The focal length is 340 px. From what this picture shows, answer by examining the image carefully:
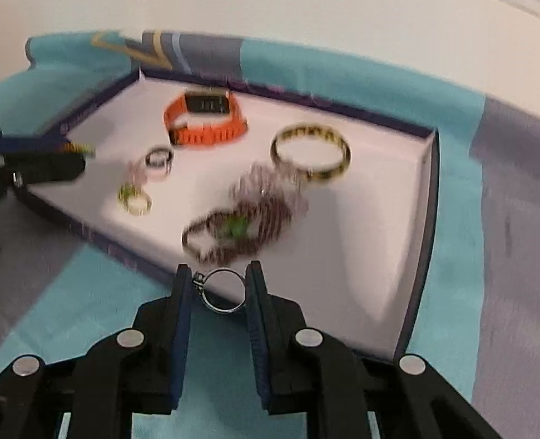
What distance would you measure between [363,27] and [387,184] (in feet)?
0.521

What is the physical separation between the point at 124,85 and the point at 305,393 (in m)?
0.334

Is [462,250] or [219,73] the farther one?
[219,73]

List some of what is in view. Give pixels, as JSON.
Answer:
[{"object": "thin silver ring", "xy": [221, 311]}]

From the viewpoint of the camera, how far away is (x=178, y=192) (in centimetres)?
23.4

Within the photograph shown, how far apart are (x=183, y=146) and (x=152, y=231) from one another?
8.8 cm

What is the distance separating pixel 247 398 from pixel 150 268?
8.4 centimetres

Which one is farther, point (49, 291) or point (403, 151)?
point (403, 151)

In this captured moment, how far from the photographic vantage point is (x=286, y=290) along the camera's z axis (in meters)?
0.187

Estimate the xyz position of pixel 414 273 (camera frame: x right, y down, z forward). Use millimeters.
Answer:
(81, 31, 176)

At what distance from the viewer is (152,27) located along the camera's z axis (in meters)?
0.364

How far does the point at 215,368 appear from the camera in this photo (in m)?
0.158

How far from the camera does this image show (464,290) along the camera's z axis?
185mm

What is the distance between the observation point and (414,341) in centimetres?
16.7

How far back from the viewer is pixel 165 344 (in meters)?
0.077

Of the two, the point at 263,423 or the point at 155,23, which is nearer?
the point at 263,423

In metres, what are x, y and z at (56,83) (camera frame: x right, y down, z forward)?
(-0.289, -0.185, 0.373)

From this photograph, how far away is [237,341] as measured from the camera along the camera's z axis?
6.61 inches
